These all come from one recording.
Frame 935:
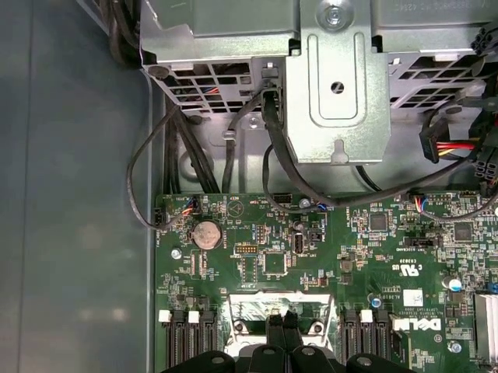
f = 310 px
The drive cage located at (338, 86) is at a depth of 14.6 centimetres.
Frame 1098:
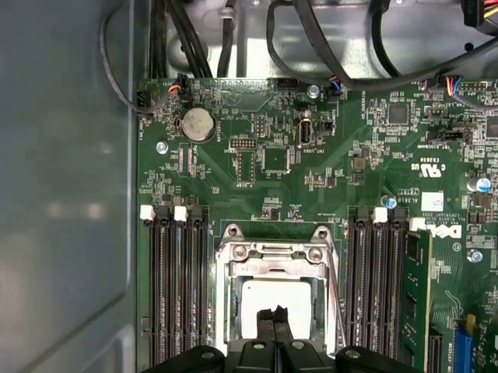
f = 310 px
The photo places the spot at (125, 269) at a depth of 18.9 centimetres.
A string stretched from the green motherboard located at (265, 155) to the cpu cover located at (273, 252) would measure 6.0 centimetres.
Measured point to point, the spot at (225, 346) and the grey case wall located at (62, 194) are 13.5 centimetres apart.
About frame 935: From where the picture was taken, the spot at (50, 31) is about 12.7 centimetres away.
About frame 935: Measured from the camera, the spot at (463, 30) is 14.4 centimetres away.
